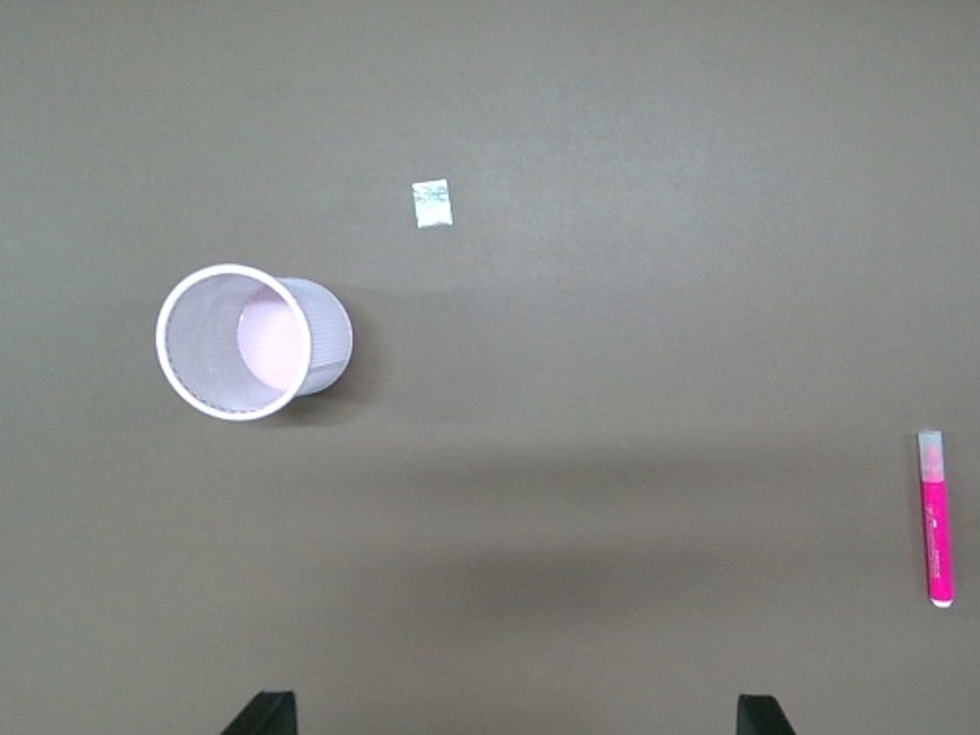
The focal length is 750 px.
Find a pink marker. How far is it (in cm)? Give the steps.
Position in the image: (938, 557)
Edge pixels: (928, 431), (943, 607)
Apparent span = sqrt((943 - 928)^2 + (607 - 431)^2) = 177 px
Physical span: about 13.3 cm
Distance from the camera = focal length * physical span / apparent span = 750 * 13.3 / 177 = 56.4 cm
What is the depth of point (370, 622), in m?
0.562
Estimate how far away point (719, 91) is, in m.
0.499
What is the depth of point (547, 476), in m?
0.543
